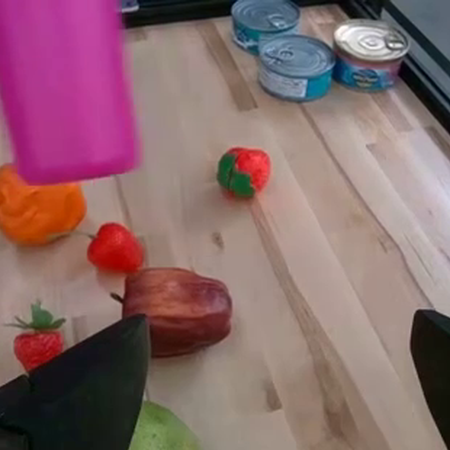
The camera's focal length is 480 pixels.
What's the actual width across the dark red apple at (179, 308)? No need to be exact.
71 millimeters

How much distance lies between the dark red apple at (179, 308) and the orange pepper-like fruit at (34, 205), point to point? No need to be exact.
148 millimeters

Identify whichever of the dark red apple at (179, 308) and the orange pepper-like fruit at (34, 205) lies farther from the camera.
The orange pepper-like fruit

